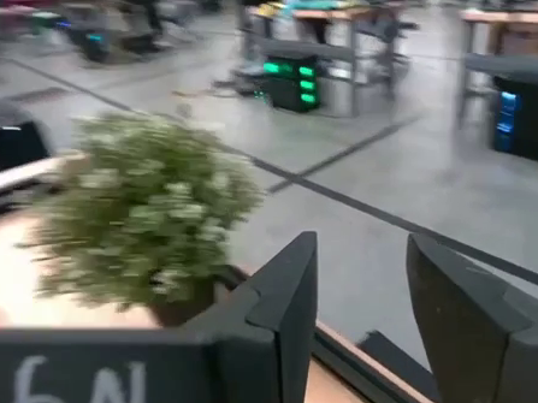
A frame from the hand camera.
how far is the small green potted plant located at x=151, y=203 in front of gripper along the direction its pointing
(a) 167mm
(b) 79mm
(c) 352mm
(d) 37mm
(a) 167mm
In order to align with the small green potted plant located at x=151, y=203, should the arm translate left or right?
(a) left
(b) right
(a) left
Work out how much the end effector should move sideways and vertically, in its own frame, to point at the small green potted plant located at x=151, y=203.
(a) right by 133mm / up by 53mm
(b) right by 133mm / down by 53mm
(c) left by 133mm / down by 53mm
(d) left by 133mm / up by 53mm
(c) left by 133mm / down by 53mm
